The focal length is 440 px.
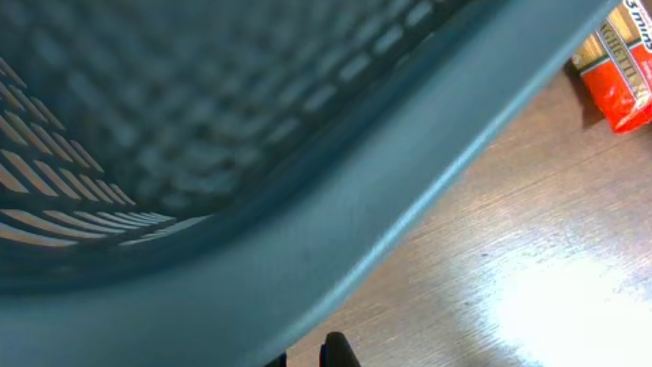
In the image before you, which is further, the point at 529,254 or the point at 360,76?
the point at 529,254

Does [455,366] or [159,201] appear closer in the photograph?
[159,201]

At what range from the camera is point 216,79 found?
32.0 centimetres

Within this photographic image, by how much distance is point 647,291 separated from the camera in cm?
39.8

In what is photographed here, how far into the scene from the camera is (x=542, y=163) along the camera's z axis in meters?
0.398

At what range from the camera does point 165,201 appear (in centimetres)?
29.7

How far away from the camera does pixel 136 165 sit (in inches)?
11.72

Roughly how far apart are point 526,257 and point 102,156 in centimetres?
34.3

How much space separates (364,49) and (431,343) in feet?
0.781

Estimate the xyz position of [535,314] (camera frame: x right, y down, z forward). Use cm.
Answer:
(17.9, 11.2, 37.1)

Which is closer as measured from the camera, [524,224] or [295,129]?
[295,129]

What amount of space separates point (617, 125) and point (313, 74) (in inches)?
10.98

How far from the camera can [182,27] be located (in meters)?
0.322

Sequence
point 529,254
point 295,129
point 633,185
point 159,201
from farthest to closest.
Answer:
point 633,185
point 529,254
point 295,129
point 159,201

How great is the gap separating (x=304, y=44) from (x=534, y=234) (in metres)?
0.253

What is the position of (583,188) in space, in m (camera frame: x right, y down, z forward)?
(0.235, 0.004, 0.403)

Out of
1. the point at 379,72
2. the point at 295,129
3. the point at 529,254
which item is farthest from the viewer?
the point at 529,254

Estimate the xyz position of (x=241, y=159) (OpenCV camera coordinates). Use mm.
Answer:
(-60, -17, 314)

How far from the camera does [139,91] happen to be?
0.307 m

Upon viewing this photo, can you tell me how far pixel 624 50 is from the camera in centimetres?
39.4

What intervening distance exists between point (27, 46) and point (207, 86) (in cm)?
11.9

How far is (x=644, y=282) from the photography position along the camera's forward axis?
399 millimetres
